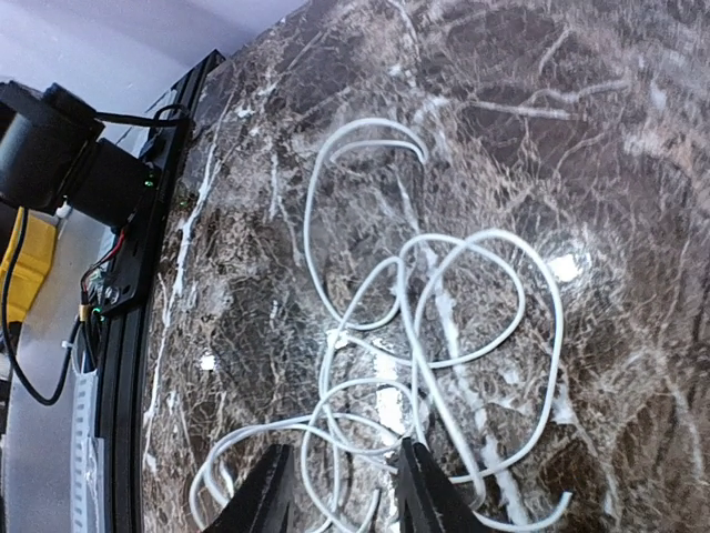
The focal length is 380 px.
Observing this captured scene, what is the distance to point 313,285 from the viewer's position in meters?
0.161

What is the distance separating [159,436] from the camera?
0.182 meters

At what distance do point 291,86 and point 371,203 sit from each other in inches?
5.37

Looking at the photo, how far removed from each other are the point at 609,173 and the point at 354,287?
4.14 inches

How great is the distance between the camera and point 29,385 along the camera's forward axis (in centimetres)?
21.5

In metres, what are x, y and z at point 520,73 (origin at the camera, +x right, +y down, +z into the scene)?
(0.078, -0.086, 0.141)

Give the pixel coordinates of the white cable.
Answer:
(428,318)

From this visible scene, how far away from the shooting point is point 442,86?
0.538ft

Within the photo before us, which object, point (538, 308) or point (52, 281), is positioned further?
point (52, 281)

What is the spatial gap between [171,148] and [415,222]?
0.832 ft

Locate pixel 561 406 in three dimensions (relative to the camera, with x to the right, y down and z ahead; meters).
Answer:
(0.062, 0.040, 0.092)

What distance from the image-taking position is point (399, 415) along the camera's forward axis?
4.68 inches

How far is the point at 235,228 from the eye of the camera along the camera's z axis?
20.9 centimetres

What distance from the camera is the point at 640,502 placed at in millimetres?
68

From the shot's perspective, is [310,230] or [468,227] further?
[310,230]

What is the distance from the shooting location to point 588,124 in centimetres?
11.6

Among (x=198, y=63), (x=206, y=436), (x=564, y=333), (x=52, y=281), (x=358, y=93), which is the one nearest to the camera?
(x=564, y=333)

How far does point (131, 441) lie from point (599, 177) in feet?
0.910
